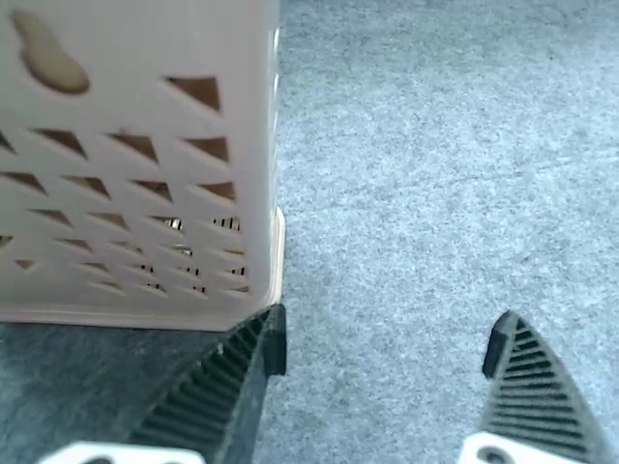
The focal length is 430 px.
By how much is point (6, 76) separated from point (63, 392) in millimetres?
132

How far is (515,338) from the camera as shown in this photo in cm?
10.8

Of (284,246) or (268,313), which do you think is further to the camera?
(284,246)

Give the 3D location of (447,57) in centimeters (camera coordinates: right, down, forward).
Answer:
(8.3, -11.6, 29.0)

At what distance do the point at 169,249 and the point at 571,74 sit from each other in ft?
0.938

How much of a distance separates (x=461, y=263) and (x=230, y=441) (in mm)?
157

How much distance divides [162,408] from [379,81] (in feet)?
0.776

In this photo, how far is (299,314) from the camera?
0.631 ft

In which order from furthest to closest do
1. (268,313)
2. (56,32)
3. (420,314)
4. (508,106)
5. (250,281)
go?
(508,106) > (420,314) > (250,281) > (268,313) > (56,32)

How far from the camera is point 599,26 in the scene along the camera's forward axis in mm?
325

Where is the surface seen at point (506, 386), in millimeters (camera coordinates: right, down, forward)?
(39, 33, 93)

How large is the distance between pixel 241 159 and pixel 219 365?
0.157 ft

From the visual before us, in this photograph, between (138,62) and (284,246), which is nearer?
(138,62)

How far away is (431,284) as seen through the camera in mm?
204

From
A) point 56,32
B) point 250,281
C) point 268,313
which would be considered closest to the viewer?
point 56,32

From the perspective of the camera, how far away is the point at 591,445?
0.075 metres

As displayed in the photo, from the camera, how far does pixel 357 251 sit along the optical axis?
0.211 meters

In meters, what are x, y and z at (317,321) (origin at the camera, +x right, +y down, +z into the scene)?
(-0.002, 0.039, 0.191)

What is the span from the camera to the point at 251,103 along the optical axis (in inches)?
3.48

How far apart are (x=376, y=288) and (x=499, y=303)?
0.188 ft

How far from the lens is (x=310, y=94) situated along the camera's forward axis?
0.860ft

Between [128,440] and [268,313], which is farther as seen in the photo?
[268,313]

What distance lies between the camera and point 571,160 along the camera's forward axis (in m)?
0.252
